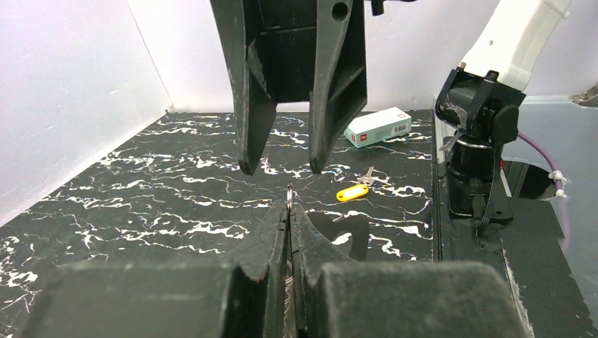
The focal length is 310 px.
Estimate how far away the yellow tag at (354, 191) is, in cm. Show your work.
True size ≈ 4.9 cm
Edges: (337, 198), (367, 187)
Size in the image = √((367 - 337)² + (198 - 187)²) = 32 px
Distance from the camera = focal length · true size / size in the image = 310 · 4.9 / 32 = 47.5 cm
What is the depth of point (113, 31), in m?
0.73
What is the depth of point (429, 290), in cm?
3.2
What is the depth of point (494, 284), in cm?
3.2
